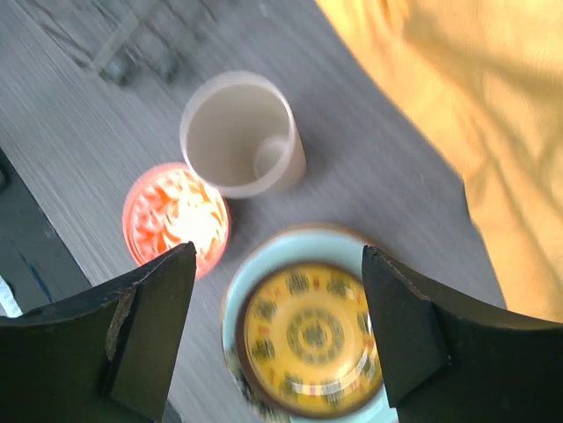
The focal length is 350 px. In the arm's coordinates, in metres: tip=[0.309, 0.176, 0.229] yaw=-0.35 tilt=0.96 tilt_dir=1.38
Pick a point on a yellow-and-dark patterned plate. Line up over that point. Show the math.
Yellow-and-dark patterned plate: at (305, 343)
Going straight down, the gripper lands at: (321, 243)
Gap right in the picture: about -0.017 m
Gap up in the picture: about -0.098 m
Picture right, in the arm's axes = (cos(yaw), sin(yaw)) = (cos(-0.35), sin(-0.35)) = (0.939, -0.343)
Picture up, in the arm's axes = (-sin(yaw), cos(yaw)) = (0.343, 0.939)
Move = gap right * picture right + gap up * picture up = -0.017 * (0.939, -0.343) + (-0.098) * (0.343, 0.939) = (-0.050, -0.086) m
Goal = tip + move = (0.309, 0.176) + (-0.050, -0.086) = (0.259, 0.090) m
Length of the move = sqrt((-0.050)^2 + (-0.086)^2) = 0.099 m
Lined up before the move (within 0.02 m)? 0.099 >= 0.02, so no
